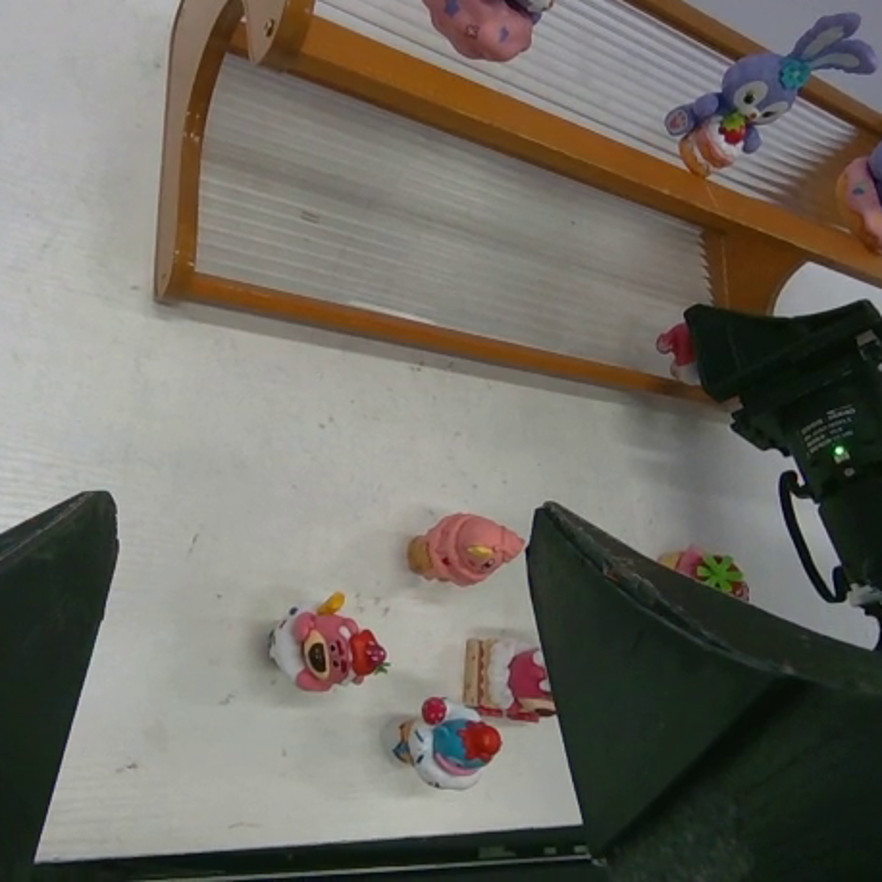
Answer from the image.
Input: How far forward along the gripper's pointing direction does the purple bunny seen at (761, 83) sit relative to the gripper's fingertips, in millimetres?
Output: about 283 millimetres
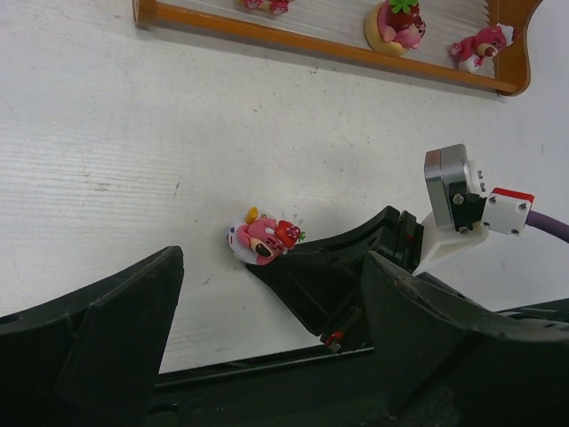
Input: How far forward along the gripper's pointing direction does the pink toy seen at (484, 44) sit relative to the gripper's fingertips, in millimetres?
Output: about 341 millimetres
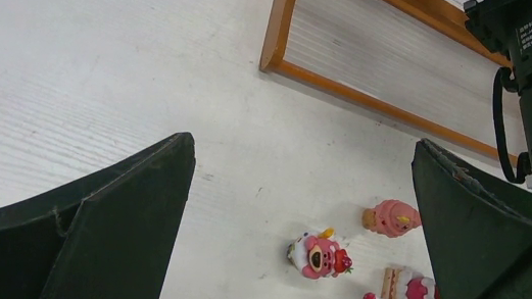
Input: How far forward along the gripper's pointing direction does the pink figurine seen at (393, 217) sit relative to the gripper's fingertips, in millimetres?
Output: about 78 millimetres
